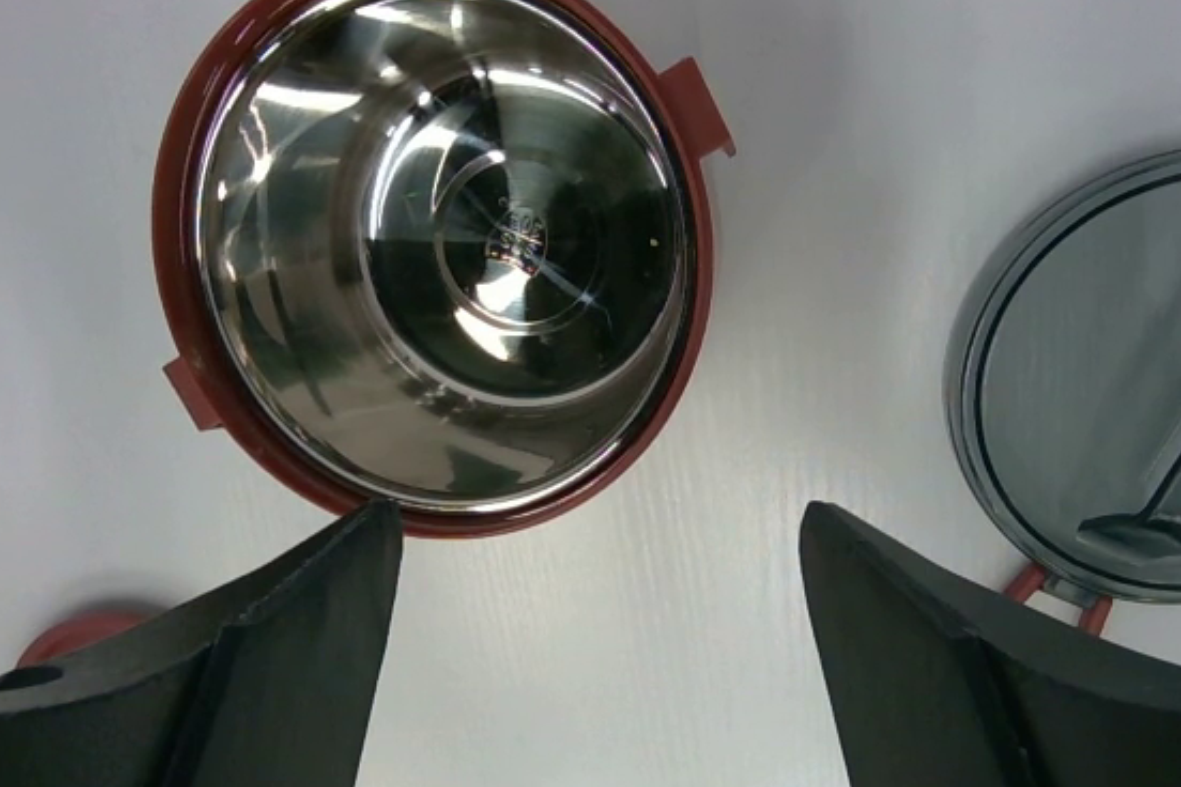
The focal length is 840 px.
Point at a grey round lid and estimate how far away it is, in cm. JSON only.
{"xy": [1147, 386], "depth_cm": 26.0}
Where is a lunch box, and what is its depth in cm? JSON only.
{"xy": [698, 257], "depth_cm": 19.7}
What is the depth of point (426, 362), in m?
0.272
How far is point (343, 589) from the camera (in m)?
0.119
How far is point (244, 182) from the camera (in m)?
0.226
